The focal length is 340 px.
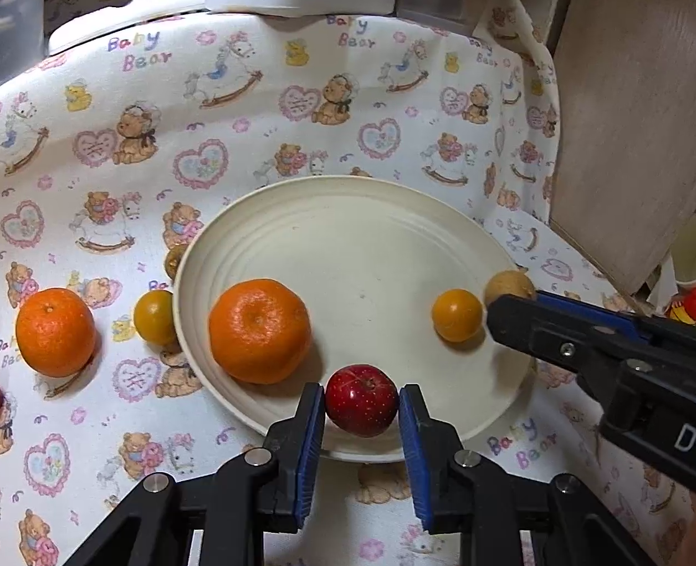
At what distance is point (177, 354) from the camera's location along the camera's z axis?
16.0 centimetres

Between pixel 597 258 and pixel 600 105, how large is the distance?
16.0cm

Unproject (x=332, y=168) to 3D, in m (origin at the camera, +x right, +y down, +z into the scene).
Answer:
(-0.012, -0.086, 0.244)

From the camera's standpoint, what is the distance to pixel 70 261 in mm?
173

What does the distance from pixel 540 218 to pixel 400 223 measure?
192 mm

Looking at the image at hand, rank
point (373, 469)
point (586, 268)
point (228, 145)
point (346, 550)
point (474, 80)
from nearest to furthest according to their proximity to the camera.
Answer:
point (346, 550) → point (373, 469) → point (228, 145) → point (474, 80) → point (586, 268)

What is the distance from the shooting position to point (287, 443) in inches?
3.32

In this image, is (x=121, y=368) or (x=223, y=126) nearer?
(x=121, y=368)

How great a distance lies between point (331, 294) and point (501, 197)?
0.236 m

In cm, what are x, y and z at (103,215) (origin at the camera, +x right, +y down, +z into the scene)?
(-15.9, -4.7, 17.7)

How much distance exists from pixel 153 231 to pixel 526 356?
23.7 centimetres

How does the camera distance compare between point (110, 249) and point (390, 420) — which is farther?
point (110, 249)

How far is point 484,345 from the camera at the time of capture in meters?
0.179

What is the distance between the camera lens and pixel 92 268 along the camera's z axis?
18.1cm

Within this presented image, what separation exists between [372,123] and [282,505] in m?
0.245

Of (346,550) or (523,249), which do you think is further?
(523,249)

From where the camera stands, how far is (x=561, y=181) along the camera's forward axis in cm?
30.1

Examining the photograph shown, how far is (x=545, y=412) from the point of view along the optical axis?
0.507 ft

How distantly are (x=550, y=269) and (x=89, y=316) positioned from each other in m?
0.342

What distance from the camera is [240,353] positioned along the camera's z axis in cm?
13.0

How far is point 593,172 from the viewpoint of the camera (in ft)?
0.862

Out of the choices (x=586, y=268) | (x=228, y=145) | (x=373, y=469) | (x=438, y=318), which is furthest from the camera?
(x=586, y=268)

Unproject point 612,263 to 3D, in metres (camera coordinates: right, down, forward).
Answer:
(0.271, -0.025, 0.273)
